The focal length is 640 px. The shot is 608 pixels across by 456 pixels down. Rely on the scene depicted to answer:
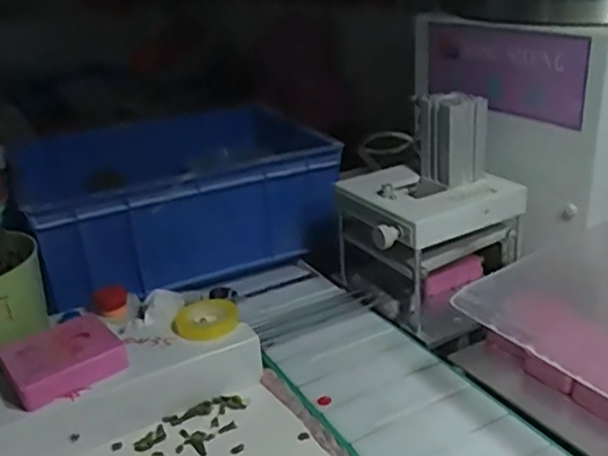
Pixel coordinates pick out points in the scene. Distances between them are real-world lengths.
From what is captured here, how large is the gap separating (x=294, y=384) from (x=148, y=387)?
11.4 cm

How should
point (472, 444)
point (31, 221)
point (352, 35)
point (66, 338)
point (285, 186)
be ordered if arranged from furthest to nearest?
point (352, 35) → point (285, 186) → point (31, 221) → point (66, 338) → point (472, 444)

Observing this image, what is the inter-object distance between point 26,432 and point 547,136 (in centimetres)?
48.6

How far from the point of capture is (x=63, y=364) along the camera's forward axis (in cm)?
46.2

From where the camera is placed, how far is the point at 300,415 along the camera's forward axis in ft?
1.613

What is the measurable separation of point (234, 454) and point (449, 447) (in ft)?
0.496

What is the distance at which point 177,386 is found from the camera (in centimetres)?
49.5

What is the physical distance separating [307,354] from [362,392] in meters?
0.067

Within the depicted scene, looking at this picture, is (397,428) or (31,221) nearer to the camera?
(397,428)

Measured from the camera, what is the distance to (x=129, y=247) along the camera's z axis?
26.51 inches

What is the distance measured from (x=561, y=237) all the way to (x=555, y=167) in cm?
6.5

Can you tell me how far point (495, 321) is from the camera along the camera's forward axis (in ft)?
1.384

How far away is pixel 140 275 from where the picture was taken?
713 mm

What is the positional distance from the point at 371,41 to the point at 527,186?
983 millimetres

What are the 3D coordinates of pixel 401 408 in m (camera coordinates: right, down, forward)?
(0.073, 0.135, 0.482)

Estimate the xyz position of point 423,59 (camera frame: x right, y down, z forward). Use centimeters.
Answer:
(13.3, -18.9, 72.1)

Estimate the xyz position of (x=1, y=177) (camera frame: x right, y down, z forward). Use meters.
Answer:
(-0.320, -0.053, 0.682)

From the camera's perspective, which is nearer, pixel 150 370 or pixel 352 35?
pixel 150 370

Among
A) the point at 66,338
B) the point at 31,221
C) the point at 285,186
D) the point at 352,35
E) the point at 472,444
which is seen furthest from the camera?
the point at 352,35

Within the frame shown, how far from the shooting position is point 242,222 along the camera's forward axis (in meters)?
0.713

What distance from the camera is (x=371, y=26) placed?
4.857 ft

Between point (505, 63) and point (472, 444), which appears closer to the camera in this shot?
point (472, 444)

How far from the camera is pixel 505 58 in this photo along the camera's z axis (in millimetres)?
601
